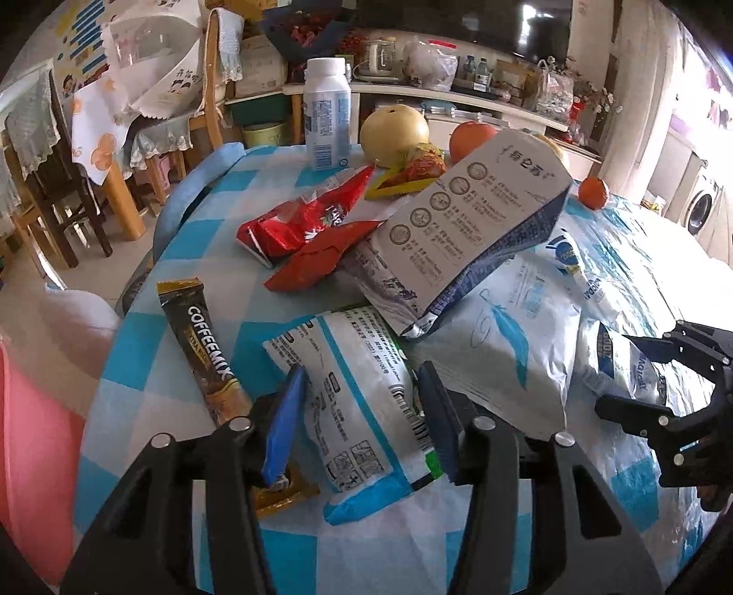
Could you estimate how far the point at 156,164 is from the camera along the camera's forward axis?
1018mm

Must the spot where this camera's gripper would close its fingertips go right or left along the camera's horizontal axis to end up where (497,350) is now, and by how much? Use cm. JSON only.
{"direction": "right", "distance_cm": 6.6}

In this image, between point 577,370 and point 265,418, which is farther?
point 577,370

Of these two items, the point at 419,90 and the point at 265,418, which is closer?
the point at 265,418

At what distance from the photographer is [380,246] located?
0.453ft

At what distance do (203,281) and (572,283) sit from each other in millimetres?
266

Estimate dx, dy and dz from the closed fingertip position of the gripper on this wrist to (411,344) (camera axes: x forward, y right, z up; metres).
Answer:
(0.007, 0.025, 0.012)

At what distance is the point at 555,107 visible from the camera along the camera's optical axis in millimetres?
942

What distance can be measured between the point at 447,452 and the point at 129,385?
177 millimetres

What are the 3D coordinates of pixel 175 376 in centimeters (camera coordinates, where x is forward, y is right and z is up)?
(13.1, -10.7, -4.5)

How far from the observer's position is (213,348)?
0.421 feet

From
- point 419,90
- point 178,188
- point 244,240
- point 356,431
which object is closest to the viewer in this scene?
point 356,431

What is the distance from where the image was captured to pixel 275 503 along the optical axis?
9.1 centimetres

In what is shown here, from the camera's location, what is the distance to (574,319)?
13.9 cm

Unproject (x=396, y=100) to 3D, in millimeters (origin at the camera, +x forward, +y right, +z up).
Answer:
(1049, 158, 914)

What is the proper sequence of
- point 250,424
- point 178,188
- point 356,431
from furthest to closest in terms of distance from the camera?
point 178,188 → point 356,431 → point 250,424

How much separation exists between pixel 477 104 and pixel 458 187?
1324mm

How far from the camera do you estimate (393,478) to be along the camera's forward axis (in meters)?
0.09

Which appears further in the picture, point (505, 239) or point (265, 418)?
point (505, 239)

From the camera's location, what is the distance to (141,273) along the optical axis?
1.476 ft

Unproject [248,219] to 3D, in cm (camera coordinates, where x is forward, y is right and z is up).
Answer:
(23.1, -10.1, 7.1)

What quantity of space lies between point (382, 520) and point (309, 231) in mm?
176

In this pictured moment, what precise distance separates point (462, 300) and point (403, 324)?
0.137ft

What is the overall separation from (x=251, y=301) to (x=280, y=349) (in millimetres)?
56

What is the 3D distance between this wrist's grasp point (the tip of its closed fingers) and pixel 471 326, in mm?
59

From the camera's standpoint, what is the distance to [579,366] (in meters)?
0.13

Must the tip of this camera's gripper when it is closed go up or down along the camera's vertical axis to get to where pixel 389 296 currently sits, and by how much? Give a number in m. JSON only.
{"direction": "up", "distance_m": 0.036}
